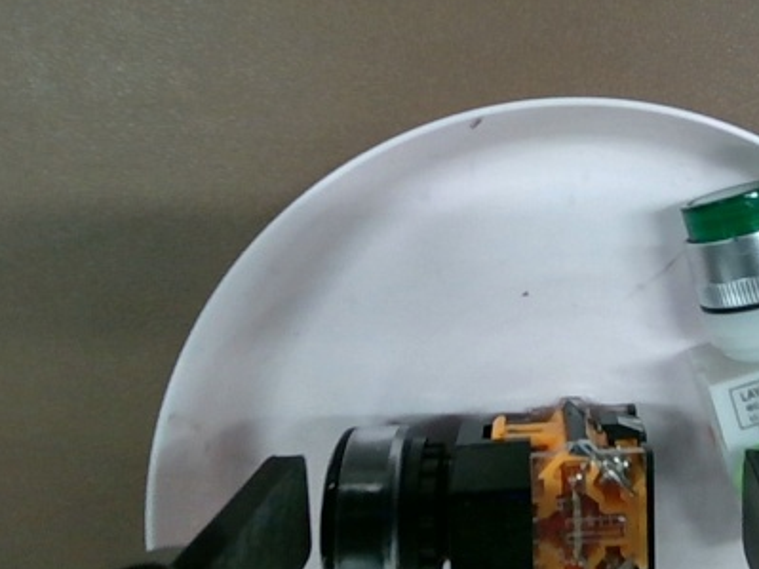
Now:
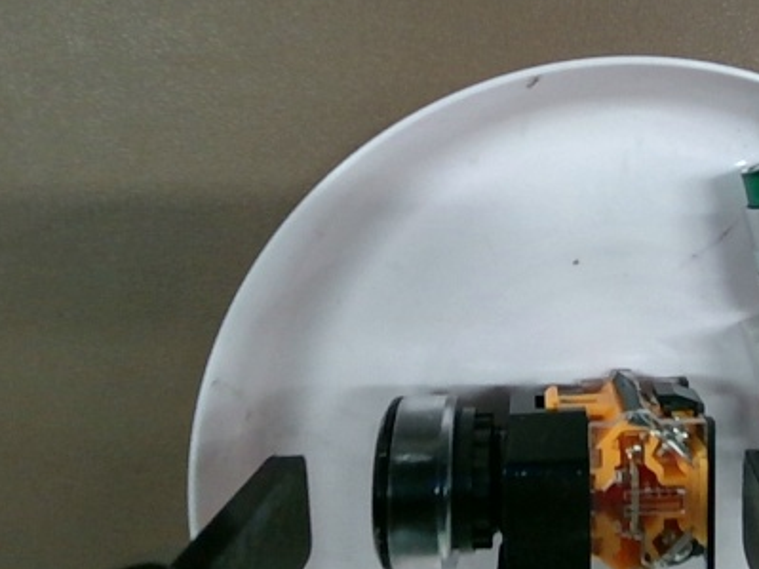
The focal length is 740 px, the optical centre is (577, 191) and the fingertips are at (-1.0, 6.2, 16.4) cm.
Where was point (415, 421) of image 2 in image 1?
[365, 452]
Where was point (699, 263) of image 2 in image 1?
[645, 293]
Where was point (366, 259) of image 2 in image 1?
[320, 293]
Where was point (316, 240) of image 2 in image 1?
[271, 276]
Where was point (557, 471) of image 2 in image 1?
[501, 500]
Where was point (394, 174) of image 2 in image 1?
[347, 210]
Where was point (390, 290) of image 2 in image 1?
[345, 323]
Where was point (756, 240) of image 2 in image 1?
[696, 273]
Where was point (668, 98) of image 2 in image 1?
[612, 134]
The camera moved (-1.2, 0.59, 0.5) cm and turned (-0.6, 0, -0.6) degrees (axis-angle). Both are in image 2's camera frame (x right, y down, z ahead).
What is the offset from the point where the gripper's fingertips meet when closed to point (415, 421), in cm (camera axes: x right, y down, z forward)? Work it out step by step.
In image 1: (365, 452)
Lens distortion: small
Without the rotation = (365, 452) rotated by (0.6, 0, 0.6) degrees = (363, 441)
Parallax in x = 363 - 415 = -52 px
Pixels from centre = 363 - 577 = -214 px
Depth = (focal length * move right - pixels from centre * move ahead) / parallax = (740 * (-1.2) - (-214) * 0.5) / (-52) = (-888 - (-107)) / (-52) = -781 / (-52) = 15.0 cm
Right of the camera = (x - centre x) * depth / focal length = (415 - 577) * 15.0 / 740 = -3.3 cm
Down from the camera = (y - centre y) * depth / focal length = (421 - 191) * 15.0 / 740 = 4.7 cm
Offset = (right, down, depth) - fingertips = (-3.3, 4.7, 15.0) - (-1.0, 6.2, 16.4) = (-2.3, -1.5, -1.4) cm
Is that point where the fingertips would close? maybe
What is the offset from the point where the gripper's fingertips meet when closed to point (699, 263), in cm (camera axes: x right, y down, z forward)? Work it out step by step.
In image 1: (645, 293)
Lens distortion: small
Without the rotation = (645, 293) rotated by (0.6, 0, 0.6) degrees = (644, 286)
Parallax in x = 644 - 699 = -55 px
Pixels from centre = 644 - 577 = 67 px
Depth = (focal length * move right - pixels from centre * move ahead) / parallax = (740 * (-1.2) - 67 * 0.5) / (-55) = (-888 - 33.5) / (-55) = -921.5 / (-55) = 16.8 cm
Right of the camera = (x - centre x) * depth / focal length = (699 - 577) * 16.8 / 740 = 2.8 cm
Down from the camera = (y - centre y) * depth / focal length = (263 - 191) * 16.8 / 740 = 1.6 cm
Offset = (right, down, depth) - fingertips = (2.8, 1.6, 16.8) - (-1.0, 6.2, 16.4) = (3.8, -4.6, 0.4) cm
Is that point where the fingertips would close? no
